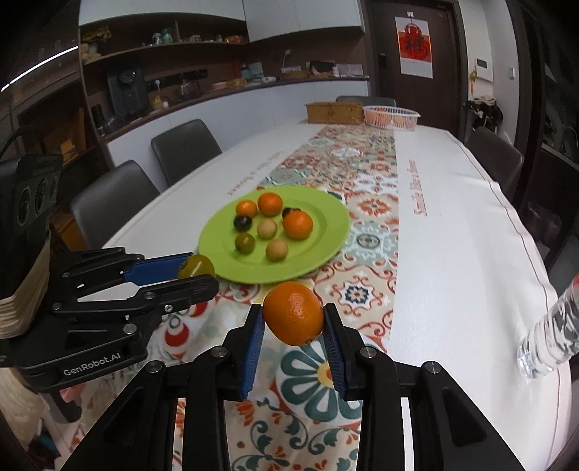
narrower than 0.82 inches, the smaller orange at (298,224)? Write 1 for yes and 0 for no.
0
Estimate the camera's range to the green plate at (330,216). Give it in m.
Approx. 0.315 meters.
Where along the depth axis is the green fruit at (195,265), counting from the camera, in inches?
Approx. 5.5 inches.
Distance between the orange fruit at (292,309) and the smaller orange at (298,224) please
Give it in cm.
Approx. 19.3 centimeters.
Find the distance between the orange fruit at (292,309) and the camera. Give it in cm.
Approx. 10.3 centimeters.
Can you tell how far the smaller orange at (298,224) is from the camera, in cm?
Approx. 28.6 centimeters.
